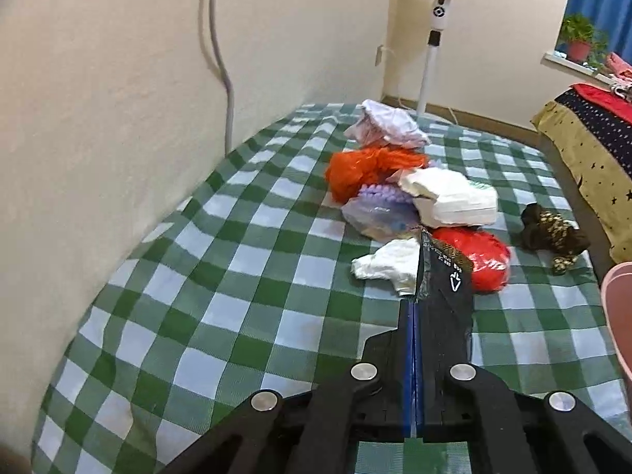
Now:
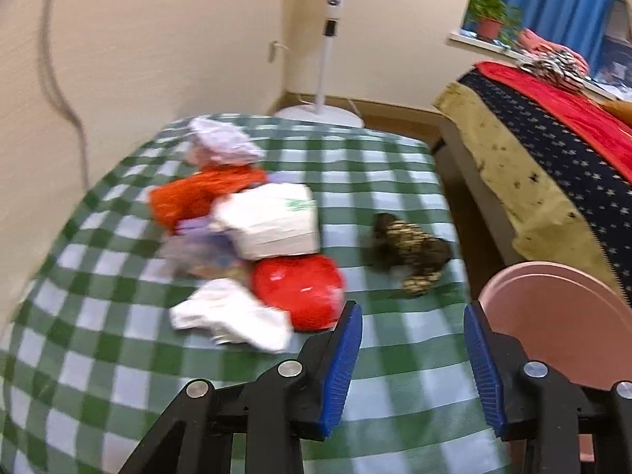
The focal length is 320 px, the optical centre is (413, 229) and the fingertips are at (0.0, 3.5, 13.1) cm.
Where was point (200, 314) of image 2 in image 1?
[390, 265]
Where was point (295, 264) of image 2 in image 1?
[470, 234]
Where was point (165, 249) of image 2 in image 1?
[346, 208]
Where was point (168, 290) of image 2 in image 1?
[340, 246]
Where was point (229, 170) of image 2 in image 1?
[399, 150]
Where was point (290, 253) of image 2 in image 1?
[471, 223]
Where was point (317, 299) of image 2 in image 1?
[491, 264]
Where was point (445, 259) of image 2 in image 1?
[585, 245]
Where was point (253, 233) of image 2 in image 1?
[444, 202]
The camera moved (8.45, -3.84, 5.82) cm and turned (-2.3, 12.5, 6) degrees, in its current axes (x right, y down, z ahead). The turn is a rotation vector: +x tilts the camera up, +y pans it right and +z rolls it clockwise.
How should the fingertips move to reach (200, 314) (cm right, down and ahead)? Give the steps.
Same point in image 1: (390, 265)
Lens distortion: too large to triangulate
Depth by eye ≈ 19.4 cm
Right of the camera ≈ -15.9 cm
Down from the camera ≈ 6.4 cm
Offset = (right, down, depth) - fingertips = (-15.9, 6.4, 19.4) - (0.0, 3.5, 13.1) = (-15.9, 2.9, 6.3) cm
Would closing now pinch that exact spot? no
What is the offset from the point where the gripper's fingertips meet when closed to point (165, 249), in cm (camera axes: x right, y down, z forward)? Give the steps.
Same point in image 1: (346, 208)
Lens distortion: too large to triangulate
Depth by eye ≈ 20.9 cm
Right of the camera ≈ -20.9 cm
Down from the camera ≈ 1.7 cm
Offset = (right, down, depth) - fingertips = (-20.9, 1.7, 20.9) - (0.0, 3.5, 13.1) = (-20.9, -1.8, 7.8) cm
Would closing now pinch that exact spot? no
